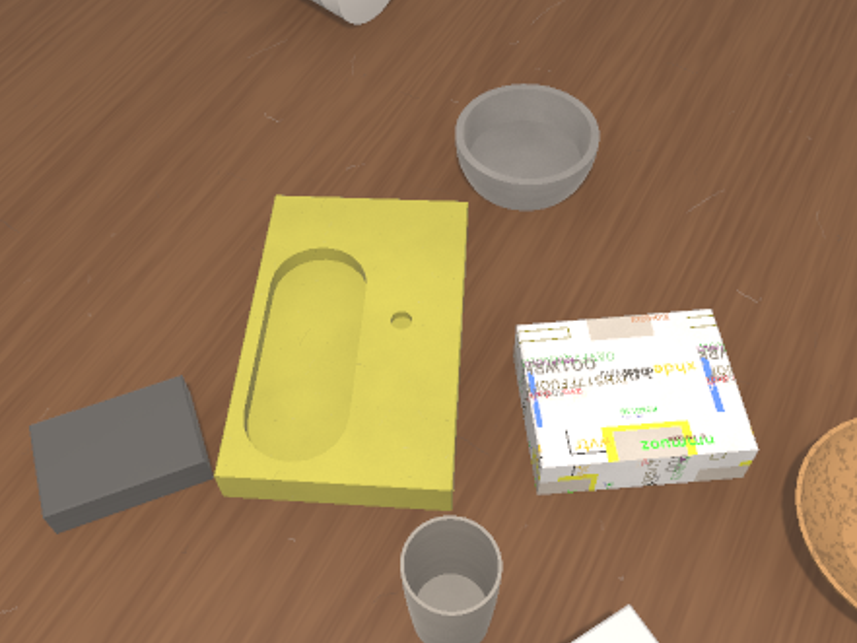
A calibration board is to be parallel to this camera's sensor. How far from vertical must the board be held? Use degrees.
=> 55
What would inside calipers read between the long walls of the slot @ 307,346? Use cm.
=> 4.0
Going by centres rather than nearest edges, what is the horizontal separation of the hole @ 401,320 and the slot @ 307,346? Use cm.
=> 3.8
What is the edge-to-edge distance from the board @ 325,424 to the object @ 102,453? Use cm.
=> 0.5
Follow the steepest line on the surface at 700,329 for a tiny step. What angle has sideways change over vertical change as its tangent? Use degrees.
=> 90
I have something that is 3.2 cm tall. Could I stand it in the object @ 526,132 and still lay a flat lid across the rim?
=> no
